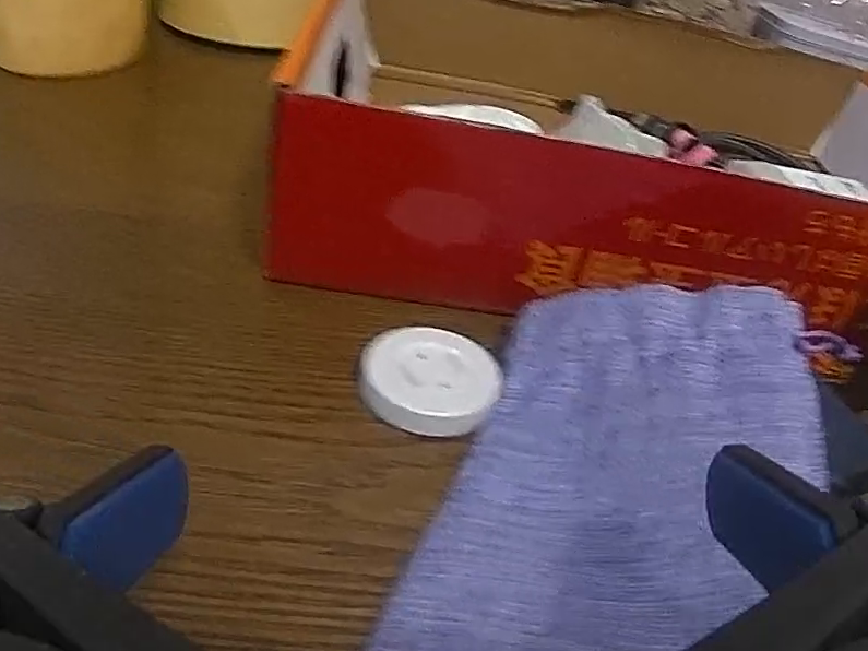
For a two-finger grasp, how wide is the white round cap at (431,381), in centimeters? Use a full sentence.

The white round cap at (431,381) measures 4.2 cm across.

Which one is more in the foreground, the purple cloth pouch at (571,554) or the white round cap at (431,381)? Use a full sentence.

Of the purple cloth pouch at (571,554) and the white round cap at (431,381), nearest the camera position is the purple cloth pouch.

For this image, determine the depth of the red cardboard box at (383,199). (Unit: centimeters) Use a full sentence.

The camera is separated from the red cardboard box at (383,199) by 25.9 cm.

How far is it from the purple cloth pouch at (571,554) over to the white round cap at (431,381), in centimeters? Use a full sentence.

A string stretched from the purple cloth pouch at (571,554) to the white round cap at (431,381) would measure 7.7 cm.

